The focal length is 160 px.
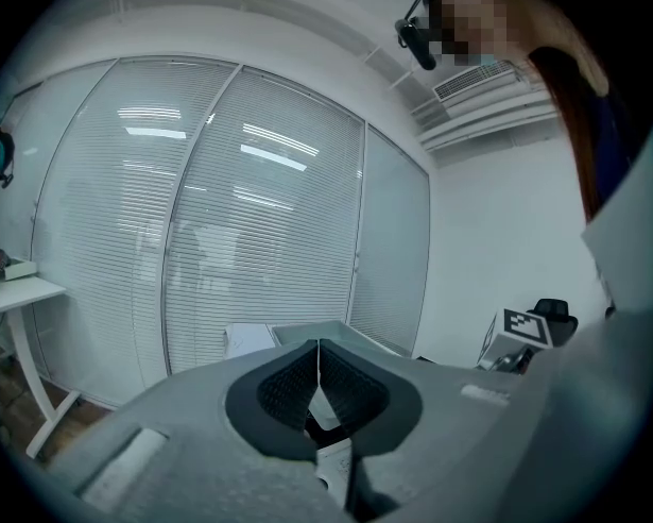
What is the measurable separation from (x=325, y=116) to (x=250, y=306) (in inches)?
53.22

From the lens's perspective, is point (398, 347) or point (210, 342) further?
point (398, 347)

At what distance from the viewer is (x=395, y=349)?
4.443 feet

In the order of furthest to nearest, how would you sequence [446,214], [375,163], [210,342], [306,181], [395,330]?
[446,214], [395,330], [375,163], [306,181], [210,342]

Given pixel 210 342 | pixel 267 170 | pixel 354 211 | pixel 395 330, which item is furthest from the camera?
pixel 395 330

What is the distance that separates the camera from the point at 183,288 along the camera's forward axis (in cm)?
58.9

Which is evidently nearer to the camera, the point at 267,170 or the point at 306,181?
the point at 267,170

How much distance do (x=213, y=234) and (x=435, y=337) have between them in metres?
2.08

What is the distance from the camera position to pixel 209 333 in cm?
64.3

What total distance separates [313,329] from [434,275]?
175.5 centimetres

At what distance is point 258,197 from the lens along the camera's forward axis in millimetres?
753

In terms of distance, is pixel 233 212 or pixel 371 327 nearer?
pixel 233 212

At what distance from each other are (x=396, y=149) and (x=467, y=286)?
1514mm

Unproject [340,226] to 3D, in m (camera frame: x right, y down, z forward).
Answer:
(0.088, -0.219, 1.001)

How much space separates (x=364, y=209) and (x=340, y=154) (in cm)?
42.7

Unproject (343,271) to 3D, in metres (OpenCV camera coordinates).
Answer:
(0.109, 0.065, 1.022)

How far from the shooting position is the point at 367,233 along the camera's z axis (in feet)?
3.66

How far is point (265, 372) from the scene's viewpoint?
61 millimetres

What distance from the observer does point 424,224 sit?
1528 mm

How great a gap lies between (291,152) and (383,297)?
1.20 meters

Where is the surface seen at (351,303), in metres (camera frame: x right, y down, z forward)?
(0.172, 0.284, 1.056)

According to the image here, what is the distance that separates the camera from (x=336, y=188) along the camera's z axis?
0.98 metres

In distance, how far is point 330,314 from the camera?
0.98m
